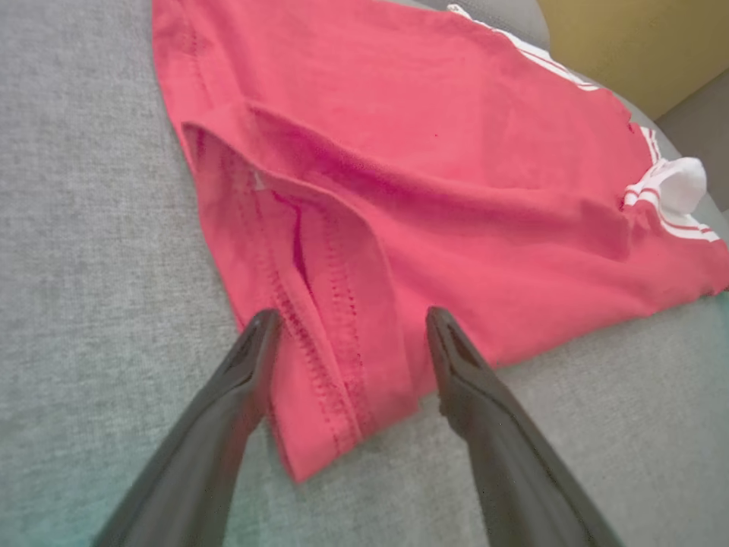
The shirt located at 434,152 is how far from the point at 157,178?
(a) 69 millimeters
(b) 115 millimeters
(c) 194 millimeters
-> (b) 115 millimeters
Compared with the point at 232,300, is the shirt located at 434,152 closer to the camera?
(a) Yes
(b) No
-> (b) No
how far the point at 69,400 from the point at 232,300
(a) 28 millimeters
(b) 46 millimeters
(c) 74 millimeters
(d) 119 millimeters
-> (b) 46 millimeters
Along the viewing direction, how far away is the point at 262,305?
(a) 110 millimeters
(b) 158 millimeters
-> (a) 110 millimeters
I want to know how far the point at 516,144 is from the camera.
(a) 76 millimeters
(b) 152 millimeters
(c) 216 millimeters
(d) 108 millimeters
-> (c) 216 millimeters
Can you tell how far the point at 69,400 is from the camera?
(a) 58 millimeters
(b) 81 millimeters
(c) 41 millimeters
(d) 29 millimeters
-> (b) 81 millimeters
